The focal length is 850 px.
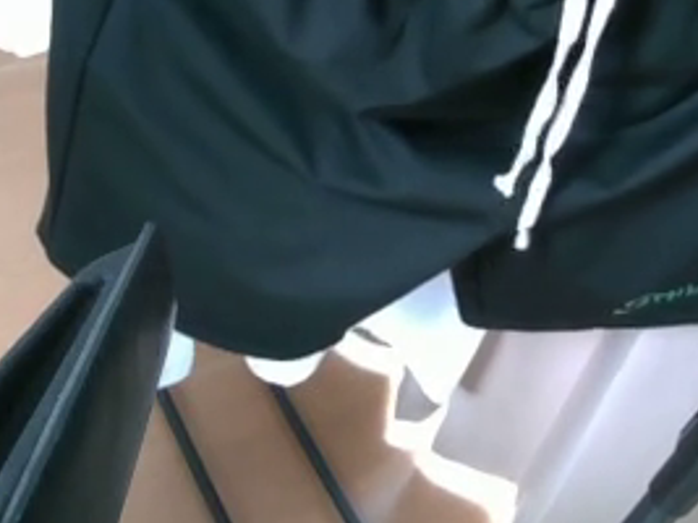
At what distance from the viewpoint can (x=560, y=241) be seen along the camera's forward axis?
0.562 metres

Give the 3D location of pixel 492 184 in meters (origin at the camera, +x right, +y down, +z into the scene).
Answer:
(0.088, -0.048, 0.517)

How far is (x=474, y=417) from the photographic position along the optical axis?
45.70 inches

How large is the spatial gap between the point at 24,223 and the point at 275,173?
1.076m

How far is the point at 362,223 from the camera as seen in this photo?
0.545 m

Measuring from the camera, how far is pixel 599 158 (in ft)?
1.675

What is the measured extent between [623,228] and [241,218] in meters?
0.249

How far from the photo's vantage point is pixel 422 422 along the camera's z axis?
127.1 centimetres

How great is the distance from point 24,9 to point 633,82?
0.446 metres

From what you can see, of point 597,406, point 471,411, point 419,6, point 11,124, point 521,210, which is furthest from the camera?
point 11,124

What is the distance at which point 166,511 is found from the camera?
1175 mm

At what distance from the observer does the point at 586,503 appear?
3.274 ft

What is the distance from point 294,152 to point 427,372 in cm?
52.5

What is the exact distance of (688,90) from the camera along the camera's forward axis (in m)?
0.471

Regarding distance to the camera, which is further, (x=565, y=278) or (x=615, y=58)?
(x=565, y=278)

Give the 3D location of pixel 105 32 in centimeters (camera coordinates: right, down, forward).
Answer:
(-13.7, -13.0, 49.8)

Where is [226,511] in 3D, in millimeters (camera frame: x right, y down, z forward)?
(-167, 342, 1163)

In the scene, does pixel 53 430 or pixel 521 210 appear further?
pixel 521 210

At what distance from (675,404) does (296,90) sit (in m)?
0.554

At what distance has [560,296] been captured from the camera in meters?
0.605

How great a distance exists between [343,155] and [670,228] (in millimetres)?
220

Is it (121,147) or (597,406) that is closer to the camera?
(121,147)

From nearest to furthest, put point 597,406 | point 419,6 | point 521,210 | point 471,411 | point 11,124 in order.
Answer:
1. point 419,6
2. point 521,210
3. point 597,406
4. point 471,411
5. point 11,124
